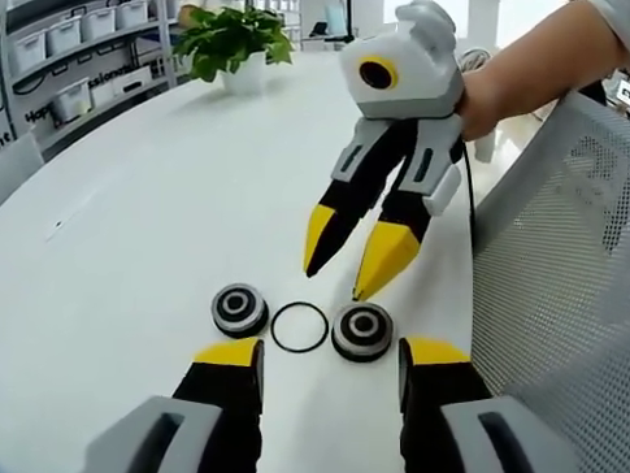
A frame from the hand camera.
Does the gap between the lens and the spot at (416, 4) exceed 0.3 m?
No.
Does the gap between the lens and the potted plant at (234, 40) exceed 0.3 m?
Yes.
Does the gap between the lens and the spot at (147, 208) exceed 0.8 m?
No.
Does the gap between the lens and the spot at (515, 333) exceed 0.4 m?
No.
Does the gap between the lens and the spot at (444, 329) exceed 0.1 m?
Yes.
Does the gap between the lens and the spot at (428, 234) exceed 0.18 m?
Yes.
